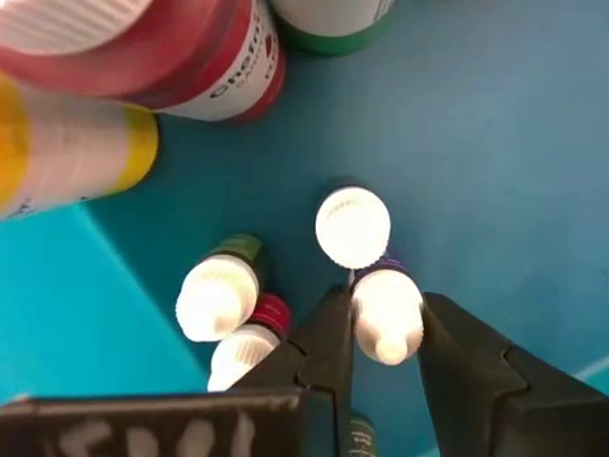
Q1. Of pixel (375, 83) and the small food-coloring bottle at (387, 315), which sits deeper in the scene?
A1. pixel (375, 83)

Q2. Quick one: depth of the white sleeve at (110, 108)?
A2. can't see any white sleeve

